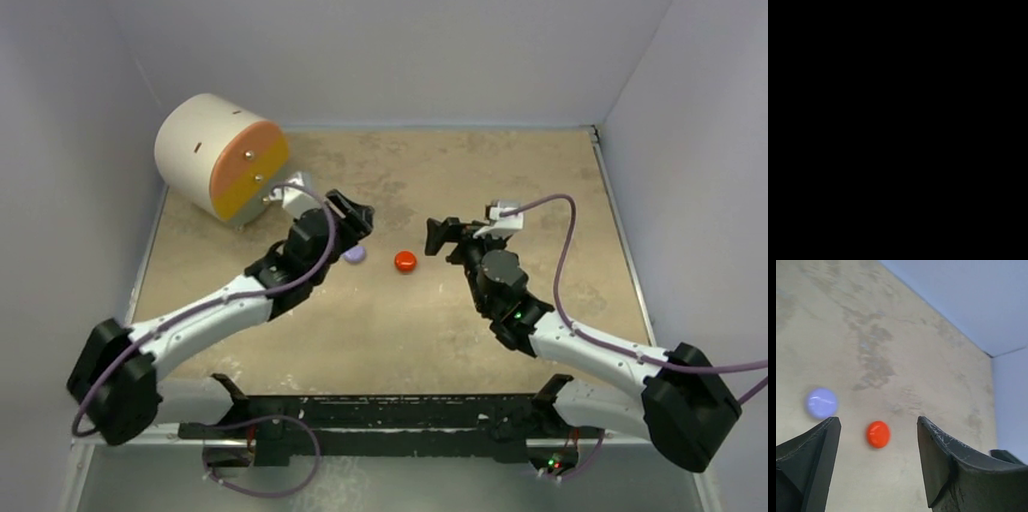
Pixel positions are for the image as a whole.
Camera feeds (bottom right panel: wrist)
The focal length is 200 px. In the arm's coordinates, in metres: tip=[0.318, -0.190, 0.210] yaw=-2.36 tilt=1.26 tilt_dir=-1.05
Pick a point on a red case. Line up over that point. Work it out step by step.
Red case: pixel (879, 435)
Spot straight below the gripper: (795, 440)
Gap right in the image ≈ 0.134 m
Gap up in the image ≈ 0.015 m
Image right, in the arm's axes = (cos(yaw), sin(yaw)) = (cos(-2.36), sin(-2.36)) = (-0.710, -0.704)
Image up, in the arm's axes = (-sin(yaw), cos(yaw)) = (0.704, -0.710)
Move = gap right × image right + gap up × image up = 0.134 × (-0.710, -0.704) + 0.015 × (0.704, -0.710) = (-0.085, -0.105) m
Goal = tip + move = (0.318, -0.190) + (-0.085, -0.105) = (0.233, -0.295) m
Distance to move = √((-0.085)² + (-0.105)²) = 0.135 m
Lined up before moving (within 0.02 m)? 0.135 ≥ 0.02, so no
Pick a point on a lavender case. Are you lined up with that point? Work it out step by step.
Lavender case: pixel (821, 403)
Spot straight below the gripper: (795, 440)
Gap right in the image ≈ 0.024 m
Gap up in the image ≈ 0.054 m
Image right, in the arm's axes = (cos(yaw), sin(yaw)) = (cos(-2.36), sin(-2.36)) = (-0.710, -0.704)
Image up, in the arm's axes = (-sin(yaw), cos(yaw)) = (0.704, -0.710)
Move = gap right × image right + gap up × image up = 0.024 × (-0.710, -0.704) + 0.054 × (0.704, -0.710) = (0.021, -0.055) m
Goal = tip + move = (0.318, -0.190) + (0.021, -0.055) = (0.339, -0.245) m
Distance to move = √(0.021² + (-0.055)²) = 0.059 m
Lined up (within 0.02 m)? 0.059 ≥ 0.02, so no
